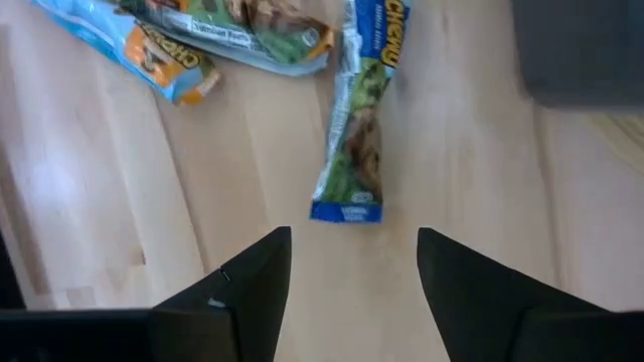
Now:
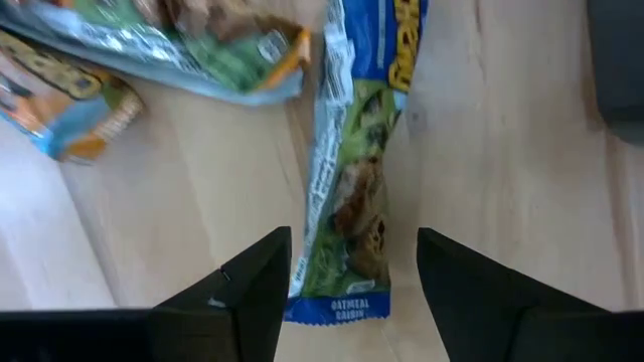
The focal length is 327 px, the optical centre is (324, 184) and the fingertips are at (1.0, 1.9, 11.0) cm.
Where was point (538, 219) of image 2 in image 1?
[486, 166]
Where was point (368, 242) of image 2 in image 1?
[367, 163]
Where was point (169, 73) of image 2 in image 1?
[242, 54]
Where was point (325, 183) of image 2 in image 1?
[340, 124]
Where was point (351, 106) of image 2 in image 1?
[358, 74]
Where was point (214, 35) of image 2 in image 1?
[274, 29]
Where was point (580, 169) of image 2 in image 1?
[515, 129]
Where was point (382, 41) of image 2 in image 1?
[378, 34]
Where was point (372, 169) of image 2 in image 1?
[371, 113]
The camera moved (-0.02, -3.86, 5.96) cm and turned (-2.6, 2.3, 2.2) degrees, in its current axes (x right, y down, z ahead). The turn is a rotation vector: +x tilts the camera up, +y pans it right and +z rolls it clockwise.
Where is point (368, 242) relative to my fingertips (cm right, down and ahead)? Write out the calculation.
In image 1: (367, 163)
Lens distortion: small
With the camera's turn undone = (367, 163) rotated by (2.6, -2.3, -2.2) degrees = (353, 147)
Parallax in y = 147 - 242 = -95 px
Pixels from centre = 147 - 184 = -37 px
Depth = (focal length · move down - pixels from centre · move ahead) / parallax = (327 · (-3.86) - (-37) · 5.96) / (-95) = (-1262.22 - (-220.52)) / (-95) = -1041.7 / (-95) = 11.0 cm
Right of the camera = (x - centre x) · depth / focal length = (368 - 324) · 11.0 / 327 = 1.5 cm
Down from the camera = (y - centre y) · depth / focal length = (242 - 184) · 11.0 / 327 = 2.0 cm
Offset = (right, down, depth) - fingertips = (1.5, 2.0, 11.0) - (1.0, 1.9, 11.0) = (0.5, 0.1, 0.0) cm
If I closed now, would that point be between the fingertips? yes
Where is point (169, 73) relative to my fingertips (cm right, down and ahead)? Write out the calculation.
In image 1: (242, 54)
Lens distortion: small
With the camera's turn undone = (242, 54) rotated by (2.6, -2.3, -2.2) degrees = (221, 39)
Parallax in x = 221 - 169 = 52 px
Pixels from centre = 221 - 324 = -103 px
Depth = (focal length · move right - pixels from centre · move ahead) / parallax = (327 · (-0.02) - (-103) · 5.96) / 52 = (-6.54 - (-613.88)) / 52 = 607.34 / 52 = 11.7 cm
Right of the camera = (x - centre x) · depth / focal length = (169 - 324) · 11.7 / 327 = -5.5 cm
Down from the camera = (y - centre y) · depth / focal length = (73 - 184) · 11.7 / 327 = -4.0 cm
Offset = (right, down, depth) - fingertips = (-5.5, -4.0, 11.7) - (1.0, 1.9, 11.0) = (-6.5, -5.9, 0.7) cm
If I closed now, would that point be between the fingertips? no
